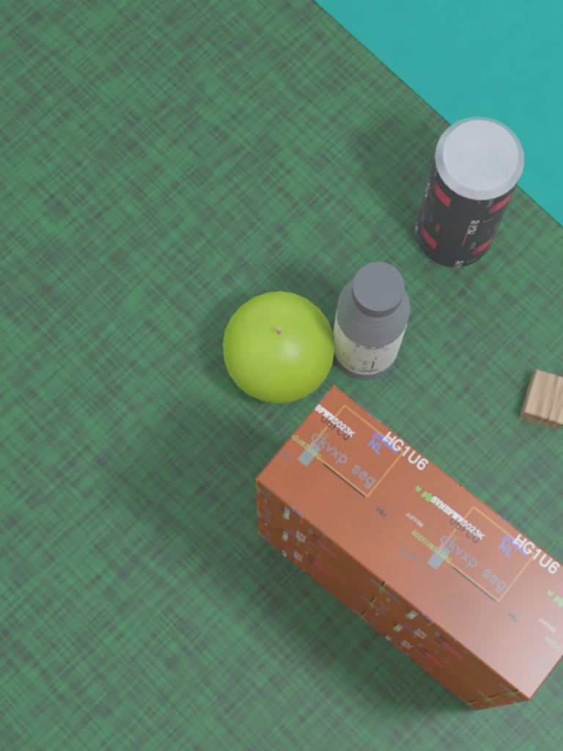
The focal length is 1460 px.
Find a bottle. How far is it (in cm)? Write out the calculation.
Position in the image: (370, 321)
Edges: (335, 313), (404, 327)
Apparent size = √((404 - 335)² + (327 - 313)²) = 70 px
Actual size ≈ 4.2 cm
Distance from the camera = focal length × actual size / apparent size = 1460 × 4.2 / 70 = 87.6 cm
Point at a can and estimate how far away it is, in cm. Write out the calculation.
Position in the image: (468, 191)
Edges: (427, 181), (508, 204)
Apparent size = √((508 - 427)² + (204 - 181)²) = 84 px
Actual size ≈ 5.1 cm
Distance from the camera = focal length × actual size / apparent size = 1460 × 5.1 / 84 = 88.6 cm
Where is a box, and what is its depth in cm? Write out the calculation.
Position in the image: (414, 554)
Edges: (283, 446), (554, 666)
Apparent size = √((554 - 283)² + (666 - 446)²) = 349 px
Actual size ≈ 17.5 cm
Distance from the camera = focal length × actual size / apparent size = 1460 × 17.5 / 349 = 73.2 cm
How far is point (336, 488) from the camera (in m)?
0.745
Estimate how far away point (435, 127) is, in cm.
101.2
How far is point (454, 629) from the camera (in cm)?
72.8
